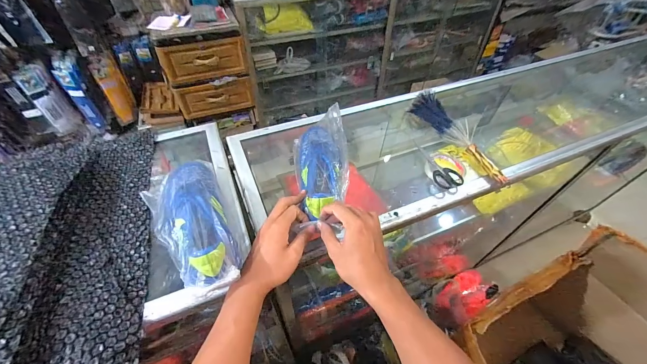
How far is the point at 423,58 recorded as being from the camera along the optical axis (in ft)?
7.223

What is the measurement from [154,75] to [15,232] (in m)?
1.619

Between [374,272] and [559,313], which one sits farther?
[559,313]

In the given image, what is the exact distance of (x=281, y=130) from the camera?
2.302 ft

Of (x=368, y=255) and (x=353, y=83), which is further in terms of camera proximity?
(x=353, y=83)

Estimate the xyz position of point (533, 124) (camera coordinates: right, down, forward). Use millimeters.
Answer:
(901, -246, 1188)

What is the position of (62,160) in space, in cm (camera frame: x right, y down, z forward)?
(-50.4, -4.2, 53.3)

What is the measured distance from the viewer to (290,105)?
6.608 ft

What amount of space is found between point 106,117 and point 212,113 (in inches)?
25.99

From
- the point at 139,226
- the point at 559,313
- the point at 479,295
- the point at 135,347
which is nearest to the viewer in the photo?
the point at 135,347

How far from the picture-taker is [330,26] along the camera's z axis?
174.8 cm

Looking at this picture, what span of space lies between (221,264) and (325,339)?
0.974 m

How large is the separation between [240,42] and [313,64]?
1.841ft

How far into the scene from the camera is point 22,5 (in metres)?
1.265

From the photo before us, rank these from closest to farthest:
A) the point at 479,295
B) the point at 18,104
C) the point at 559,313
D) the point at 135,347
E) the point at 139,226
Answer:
1. the point at 135,347
2. the point at 139,226
3. the point at 559,313
4. the point at 479,295
5. the point at 18,104

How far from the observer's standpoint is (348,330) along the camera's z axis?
1151 mm

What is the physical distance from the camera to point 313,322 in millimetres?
1131

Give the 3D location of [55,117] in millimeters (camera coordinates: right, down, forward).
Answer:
(-1521, -363, 1568)

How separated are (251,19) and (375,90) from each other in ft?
3.389

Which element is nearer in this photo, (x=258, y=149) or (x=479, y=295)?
(x=479, y=295)

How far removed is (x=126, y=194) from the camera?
53.6 centimetres

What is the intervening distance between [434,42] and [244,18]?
1.437 metres

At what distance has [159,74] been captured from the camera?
5.668ft
